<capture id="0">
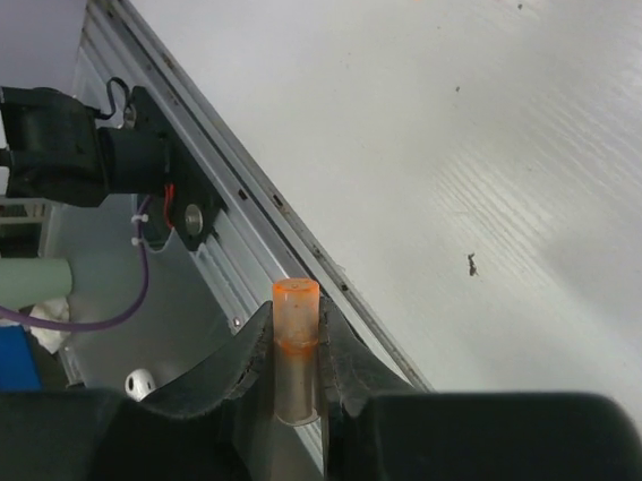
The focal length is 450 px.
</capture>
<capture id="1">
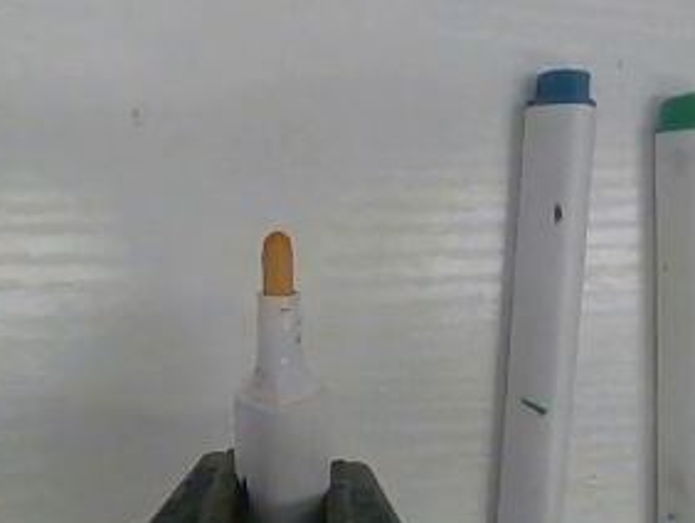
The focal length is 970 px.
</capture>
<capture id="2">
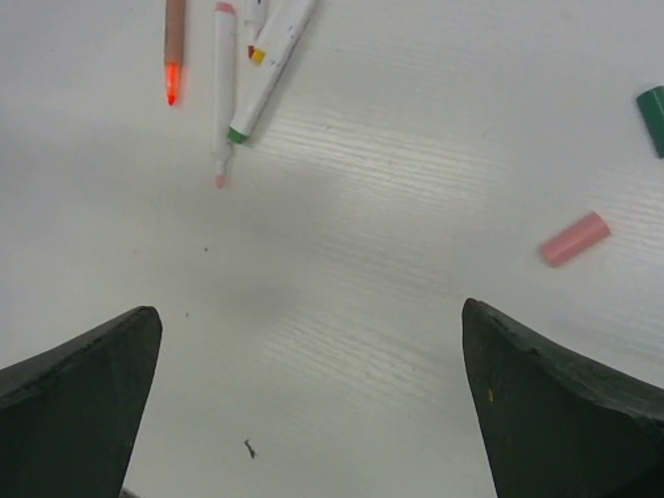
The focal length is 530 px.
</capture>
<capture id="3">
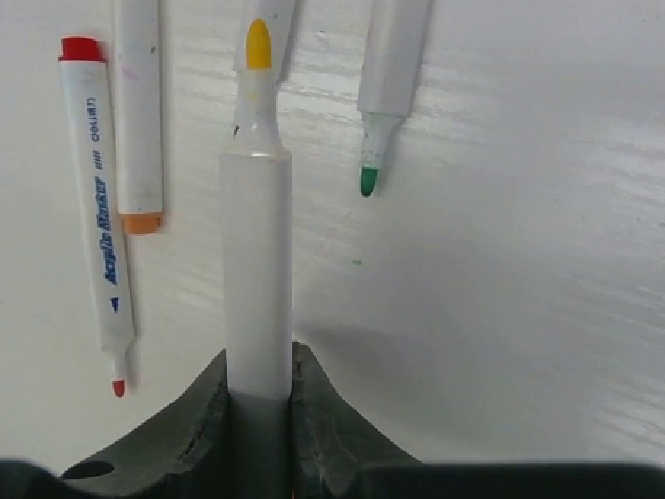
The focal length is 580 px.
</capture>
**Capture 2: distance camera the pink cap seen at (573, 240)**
24.0 centimeters

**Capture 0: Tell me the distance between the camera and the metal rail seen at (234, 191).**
37.6 centimeters

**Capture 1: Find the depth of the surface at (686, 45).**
19.0 centimeters

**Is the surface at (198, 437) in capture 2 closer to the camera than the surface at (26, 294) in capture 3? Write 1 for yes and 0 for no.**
0

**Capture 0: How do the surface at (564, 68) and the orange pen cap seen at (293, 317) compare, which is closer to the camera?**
the orange pen cap seen at (293, 317)

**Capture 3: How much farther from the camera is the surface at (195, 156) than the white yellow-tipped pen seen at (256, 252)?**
5.9 centimeters

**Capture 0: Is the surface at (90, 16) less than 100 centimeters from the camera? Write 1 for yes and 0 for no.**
1

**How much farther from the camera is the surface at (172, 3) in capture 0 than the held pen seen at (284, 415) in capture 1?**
30.6 centimeters

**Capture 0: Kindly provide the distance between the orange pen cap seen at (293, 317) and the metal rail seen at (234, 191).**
27.1 centimeters

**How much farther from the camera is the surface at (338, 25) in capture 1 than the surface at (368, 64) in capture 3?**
4.0 centimeters

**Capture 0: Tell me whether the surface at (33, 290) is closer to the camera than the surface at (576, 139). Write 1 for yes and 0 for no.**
0

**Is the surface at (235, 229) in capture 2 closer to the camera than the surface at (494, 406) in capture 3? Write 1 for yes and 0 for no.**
0

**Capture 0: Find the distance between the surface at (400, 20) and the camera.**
25.3 centimeters

